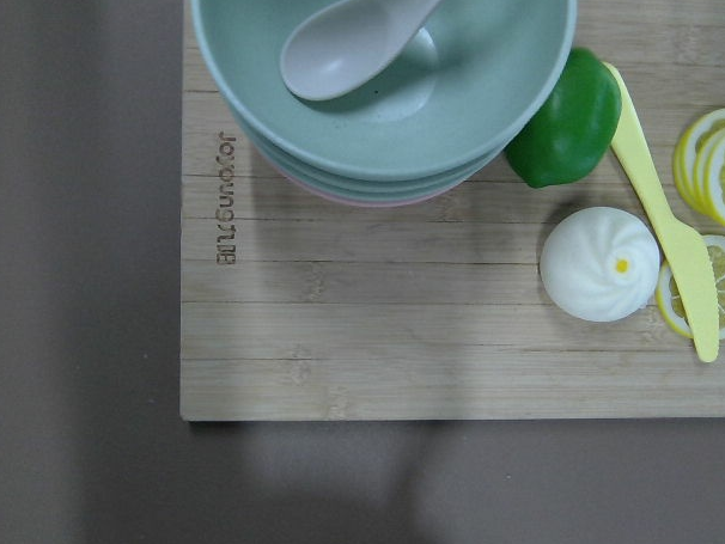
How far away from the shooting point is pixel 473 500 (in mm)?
320

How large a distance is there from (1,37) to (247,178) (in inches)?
6.30

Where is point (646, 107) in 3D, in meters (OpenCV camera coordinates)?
(0.160, -0.093, 0.308)

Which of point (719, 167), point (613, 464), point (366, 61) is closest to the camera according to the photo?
point (366, 61)

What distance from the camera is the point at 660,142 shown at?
308 mm

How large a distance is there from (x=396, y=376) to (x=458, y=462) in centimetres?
6.7

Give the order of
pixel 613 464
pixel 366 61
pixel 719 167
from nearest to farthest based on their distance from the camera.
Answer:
pixel 366 61
pixel 719 167
pixel 613 464

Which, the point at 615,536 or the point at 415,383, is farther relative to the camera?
the point at 615,536

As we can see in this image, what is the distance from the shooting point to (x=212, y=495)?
1.037ft

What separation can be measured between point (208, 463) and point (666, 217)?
0.289m

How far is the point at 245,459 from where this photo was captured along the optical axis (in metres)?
0.316

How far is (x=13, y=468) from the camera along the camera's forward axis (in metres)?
0.313

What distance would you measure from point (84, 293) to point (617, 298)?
285 millimetres

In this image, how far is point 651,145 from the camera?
1.010 feet

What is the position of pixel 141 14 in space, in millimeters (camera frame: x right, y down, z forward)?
(-123, -143, 309)

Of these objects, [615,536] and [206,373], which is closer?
[206,373]

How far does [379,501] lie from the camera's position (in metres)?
0.319

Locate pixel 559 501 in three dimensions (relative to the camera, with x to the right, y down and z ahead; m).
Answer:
(0.115, 0.134, 0.322)

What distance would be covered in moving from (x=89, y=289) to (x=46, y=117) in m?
0.099

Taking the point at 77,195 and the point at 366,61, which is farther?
the point at 77,195

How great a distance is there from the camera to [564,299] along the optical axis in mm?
285

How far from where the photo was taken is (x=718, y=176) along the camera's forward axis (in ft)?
0.963

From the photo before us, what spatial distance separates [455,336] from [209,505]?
0.554 ft
